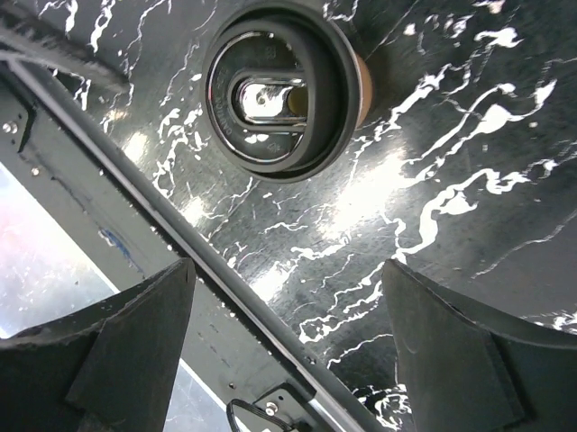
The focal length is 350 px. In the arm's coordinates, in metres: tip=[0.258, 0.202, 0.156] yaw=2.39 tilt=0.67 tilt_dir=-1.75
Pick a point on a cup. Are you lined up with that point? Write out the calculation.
Cup: pixel (281, 88)
Where the gripper would land, going straight down: (364, 189)
Error right in the picture ~ -0.018 m
Error up in the picture ~ 0.072 m
Picture right, in the arm's axes = (cos(yaw), sin(yaw)) = (cos(2.39), sin(2.39)) = (-0.731, 0.683)
Picture up, in the arm's axes = (-sin(yaw), cos(yaw)) = (-0.683, -0.731)
Move = error right * picture right + error up * picture up = -0.018 * (-0.731, 0.683) + 0.072 * (-0.683, -0.731) = (-0.036, -0.065) m
New position = tip + move = (0.258, 0.202) + (-0.036, -0.065) = (0.222, 0.137) m
Length of the move = sqrt((-0.036)**2 + (-0.065)**2) = 0.074 m
Lined up (within 0.02 m)? 0.074 >= 0.02, so no
